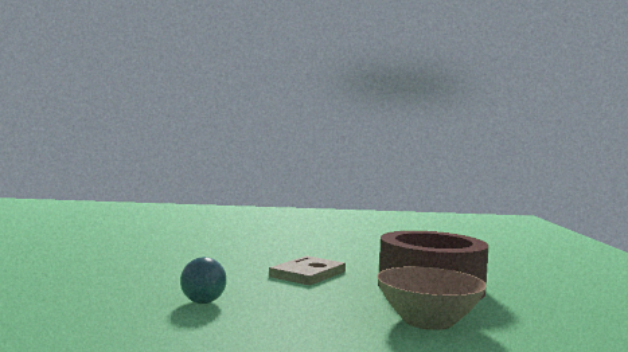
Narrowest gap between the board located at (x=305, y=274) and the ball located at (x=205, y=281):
89 millimeters
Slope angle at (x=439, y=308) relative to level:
59°
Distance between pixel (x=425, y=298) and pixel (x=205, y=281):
182 millimeters
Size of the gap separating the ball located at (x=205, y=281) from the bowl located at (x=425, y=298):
130 millimeters
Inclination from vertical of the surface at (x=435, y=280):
28°
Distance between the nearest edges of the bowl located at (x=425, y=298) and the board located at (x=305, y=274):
97 millimeters
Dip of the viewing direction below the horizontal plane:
6°
